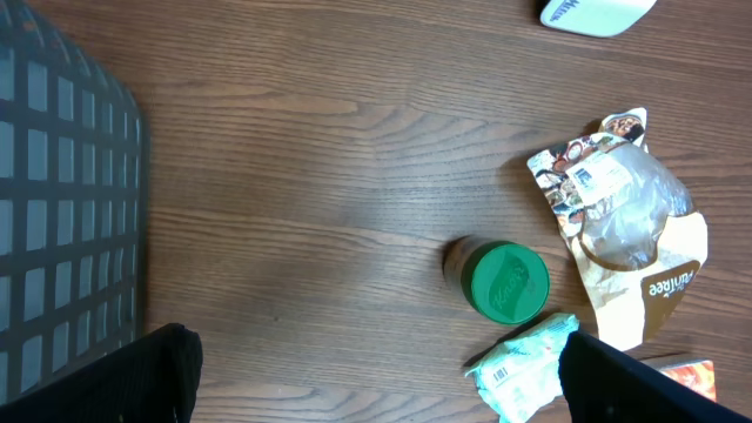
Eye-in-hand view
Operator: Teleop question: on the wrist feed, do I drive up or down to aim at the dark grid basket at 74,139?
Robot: up
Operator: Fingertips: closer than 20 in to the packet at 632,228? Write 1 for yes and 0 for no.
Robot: 1
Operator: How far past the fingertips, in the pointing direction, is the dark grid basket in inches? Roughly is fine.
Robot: 6 in
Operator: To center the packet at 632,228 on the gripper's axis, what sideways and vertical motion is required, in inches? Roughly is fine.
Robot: 9 in right and 4 in down
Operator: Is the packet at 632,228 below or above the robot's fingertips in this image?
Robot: above
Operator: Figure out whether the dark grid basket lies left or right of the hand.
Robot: left
